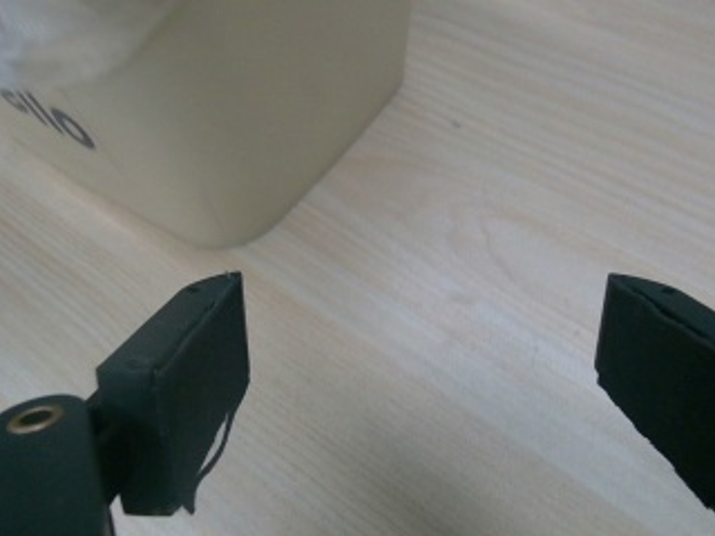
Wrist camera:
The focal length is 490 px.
(1) How far does the camera sit from the surface at <477, 219>?
Solution: 189 mm
(2) Estimate how far from the lens the surface at <115, 211> is.
Solution: 198 mm
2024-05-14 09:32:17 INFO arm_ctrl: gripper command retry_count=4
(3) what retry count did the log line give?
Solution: 4 retries
(4) What depth would a depth sensor at the camera report for the tub located at <229, 123>?
Solution: 142 mm
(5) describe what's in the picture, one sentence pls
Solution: Two dark gripper fingers are open over a light wood-grain surface, with part of a beige container with dark lettering at the upper left.
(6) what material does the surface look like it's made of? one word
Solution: Wood
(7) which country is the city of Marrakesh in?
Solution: Morocco
